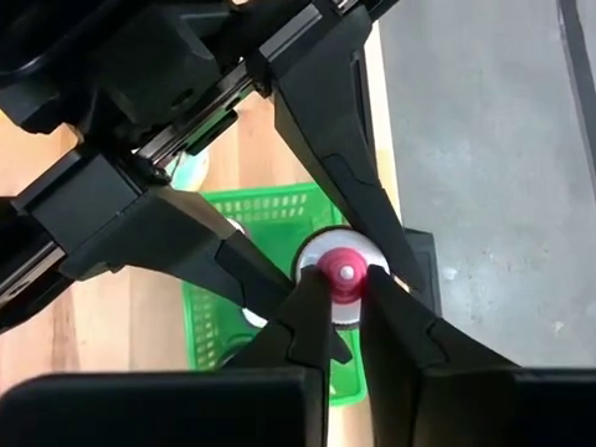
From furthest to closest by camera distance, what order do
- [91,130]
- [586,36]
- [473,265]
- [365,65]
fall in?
[586,36]
[473,265]
[365,65]
[91,130]

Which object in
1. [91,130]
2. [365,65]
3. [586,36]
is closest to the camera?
[91,130]

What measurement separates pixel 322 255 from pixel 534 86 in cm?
156.2

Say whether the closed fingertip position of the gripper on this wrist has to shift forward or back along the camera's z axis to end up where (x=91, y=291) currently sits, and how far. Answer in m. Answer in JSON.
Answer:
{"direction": "forward", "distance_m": 0.204}

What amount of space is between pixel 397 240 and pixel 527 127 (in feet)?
4.777

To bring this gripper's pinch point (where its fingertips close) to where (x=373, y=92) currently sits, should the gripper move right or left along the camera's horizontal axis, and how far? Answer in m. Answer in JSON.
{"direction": "right", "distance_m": 0.052}

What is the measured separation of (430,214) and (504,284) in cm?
31.5

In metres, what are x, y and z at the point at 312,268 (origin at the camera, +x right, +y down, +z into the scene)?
(0.004, 0.012, 0.103)

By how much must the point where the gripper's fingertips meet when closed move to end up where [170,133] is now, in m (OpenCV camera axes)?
(-0.049, -0.042, 0.001)

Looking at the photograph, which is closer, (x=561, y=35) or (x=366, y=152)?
(x=366, y=152)

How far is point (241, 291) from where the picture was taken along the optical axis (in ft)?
0.340

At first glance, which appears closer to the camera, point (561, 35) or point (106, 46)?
point (106, 46)

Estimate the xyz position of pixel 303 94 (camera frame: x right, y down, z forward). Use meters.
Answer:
(0.001, -0.029, 0.091)

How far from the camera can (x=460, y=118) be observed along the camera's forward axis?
4.223ft

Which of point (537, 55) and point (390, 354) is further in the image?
point (537, 55)

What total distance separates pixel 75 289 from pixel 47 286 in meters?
0.202

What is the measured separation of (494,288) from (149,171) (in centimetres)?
128.0

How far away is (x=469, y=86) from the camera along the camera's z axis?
1.314 m

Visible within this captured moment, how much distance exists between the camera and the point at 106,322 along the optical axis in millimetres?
309

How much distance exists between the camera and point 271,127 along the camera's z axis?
350 millimetres

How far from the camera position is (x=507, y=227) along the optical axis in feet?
4.063

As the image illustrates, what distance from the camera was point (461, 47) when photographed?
133.8cm

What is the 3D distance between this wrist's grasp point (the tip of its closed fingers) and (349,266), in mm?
12

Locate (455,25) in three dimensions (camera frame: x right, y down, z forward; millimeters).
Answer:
(543, -684, 1352)

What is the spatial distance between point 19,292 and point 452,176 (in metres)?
1.276

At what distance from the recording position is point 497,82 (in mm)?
1332

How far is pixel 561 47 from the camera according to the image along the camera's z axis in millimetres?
1393
